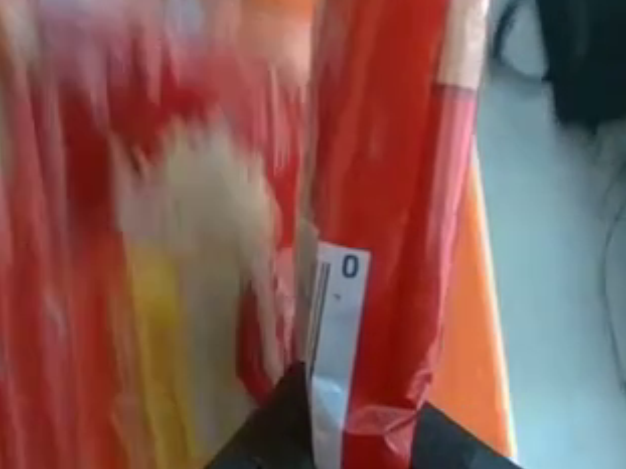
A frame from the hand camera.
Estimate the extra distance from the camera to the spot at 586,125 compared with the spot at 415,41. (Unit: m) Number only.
1.868
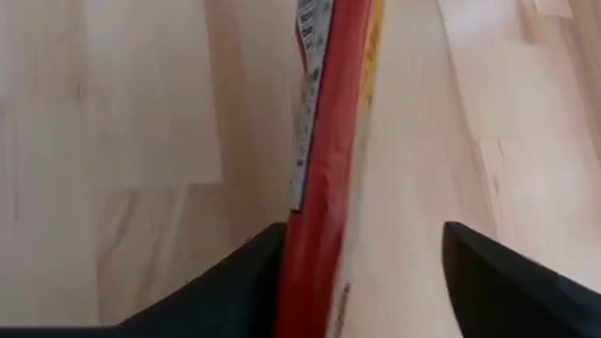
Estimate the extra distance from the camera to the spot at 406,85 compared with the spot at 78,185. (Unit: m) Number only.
0.067
